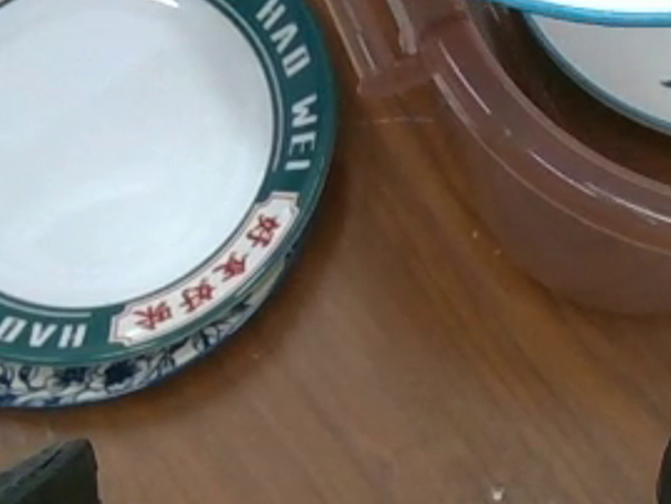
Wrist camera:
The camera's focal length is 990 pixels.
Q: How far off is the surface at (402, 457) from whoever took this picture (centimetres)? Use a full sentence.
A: Looking through the camera, the surface at (402, 457) is about 37.2 centimetres away.
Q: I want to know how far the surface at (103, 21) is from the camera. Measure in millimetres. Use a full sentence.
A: Along the camera's viewing axis, the surface at (103, 21) is 426 millimetres out.
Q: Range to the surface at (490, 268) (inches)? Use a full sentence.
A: The distance from the camera to the surface at (490, 268) is 15.5 inches.
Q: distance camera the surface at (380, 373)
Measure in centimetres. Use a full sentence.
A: The depth of the surface at (380, 373) is 38.4 centimetres.
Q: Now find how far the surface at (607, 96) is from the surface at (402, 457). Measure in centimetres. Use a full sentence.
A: The estimated distance from the surface at (607, 96) to the surface at (402, 457) is 16.3 centimetres.
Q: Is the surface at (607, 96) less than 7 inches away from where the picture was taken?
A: nope
